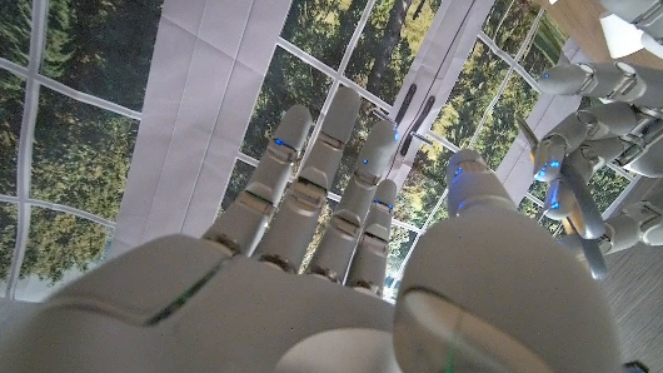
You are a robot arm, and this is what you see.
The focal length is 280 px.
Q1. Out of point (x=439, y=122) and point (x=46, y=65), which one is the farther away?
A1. point (x=439, y=122)

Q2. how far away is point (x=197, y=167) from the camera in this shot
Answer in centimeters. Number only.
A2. 53.7

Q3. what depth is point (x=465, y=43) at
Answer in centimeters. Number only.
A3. 54.2

